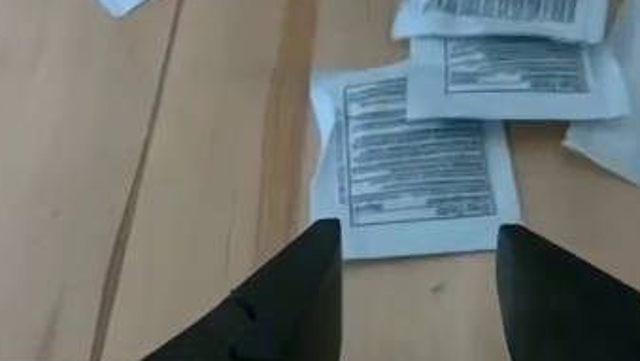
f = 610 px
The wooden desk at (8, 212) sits 16.9 centimetres from the camera.
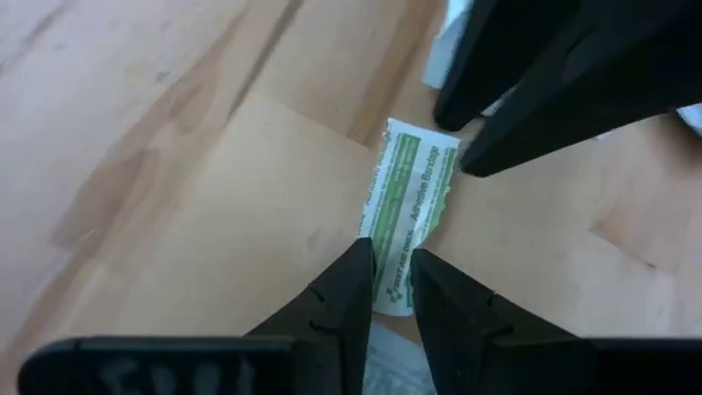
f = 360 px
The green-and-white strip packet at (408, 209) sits 10.9 centimetres from the camera.
